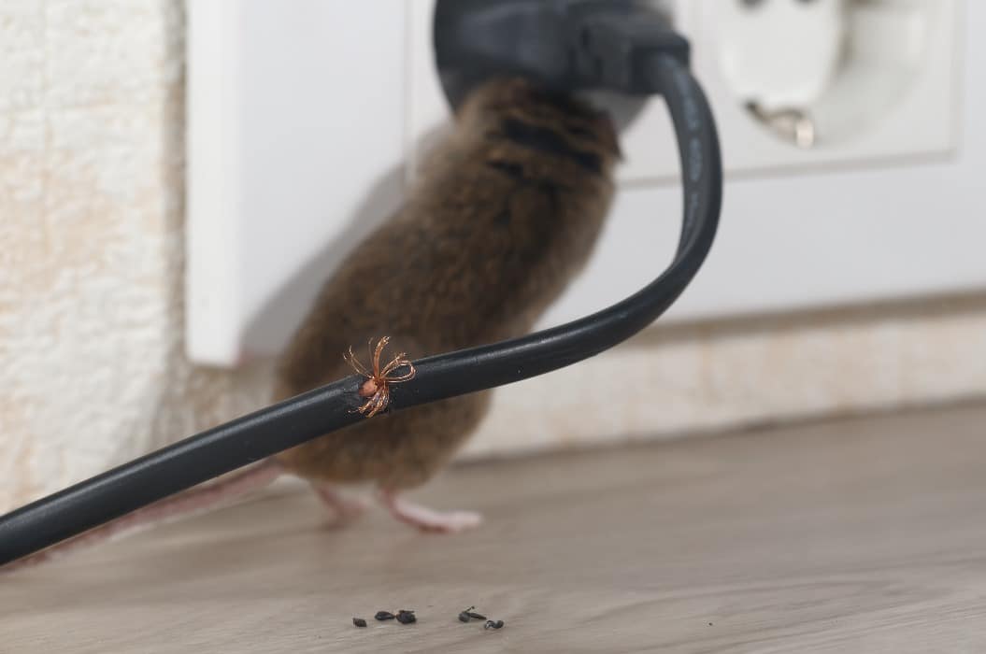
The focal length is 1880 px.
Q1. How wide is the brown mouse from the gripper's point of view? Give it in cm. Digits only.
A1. 2.6

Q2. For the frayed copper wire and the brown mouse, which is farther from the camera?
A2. brown mouse

